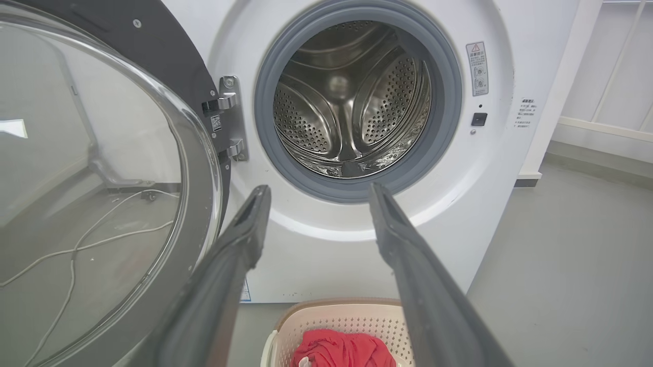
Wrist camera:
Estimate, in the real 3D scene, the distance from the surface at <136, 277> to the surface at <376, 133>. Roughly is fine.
0.70 meters
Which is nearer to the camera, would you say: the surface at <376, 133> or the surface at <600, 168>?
the surface at <376, 133>
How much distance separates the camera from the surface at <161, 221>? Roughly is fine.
0.29 meters
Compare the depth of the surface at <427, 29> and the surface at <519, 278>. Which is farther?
the surface at <519, 278>
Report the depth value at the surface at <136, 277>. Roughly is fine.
0.28 meters
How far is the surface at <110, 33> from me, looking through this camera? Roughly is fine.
0.21 meters
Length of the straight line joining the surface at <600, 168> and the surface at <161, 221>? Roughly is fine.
1.91 meters
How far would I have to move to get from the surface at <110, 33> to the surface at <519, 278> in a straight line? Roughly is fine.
1.01 meters
